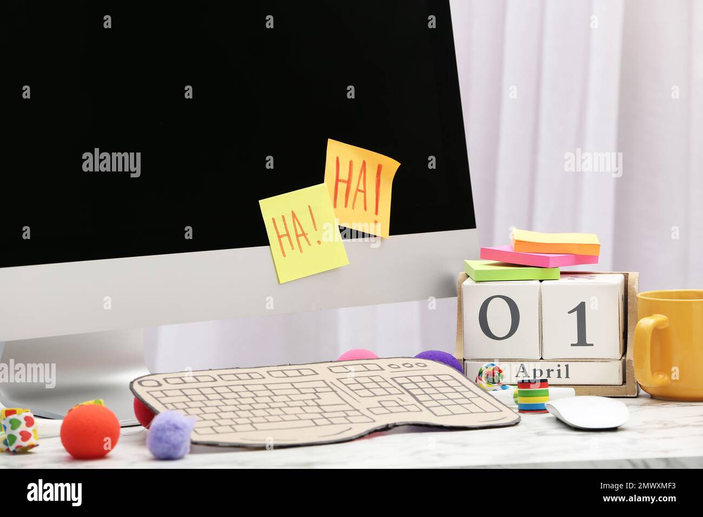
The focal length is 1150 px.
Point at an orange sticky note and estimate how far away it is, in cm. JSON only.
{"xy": [360, 187], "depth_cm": 98.8}
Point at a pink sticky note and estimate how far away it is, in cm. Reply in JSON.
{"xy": [536, 258], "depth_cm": 98.5}
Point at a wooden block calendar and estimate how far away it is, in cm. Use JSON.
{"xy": [566, 335], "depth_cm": 94.8}
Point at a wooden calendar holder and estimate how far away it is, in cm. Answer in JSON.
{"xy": [628, 338], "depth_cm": 95.4}
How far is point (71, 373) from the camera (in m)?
0.94
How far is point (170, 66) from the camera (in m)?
0.90
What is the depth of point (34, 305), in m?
0.84
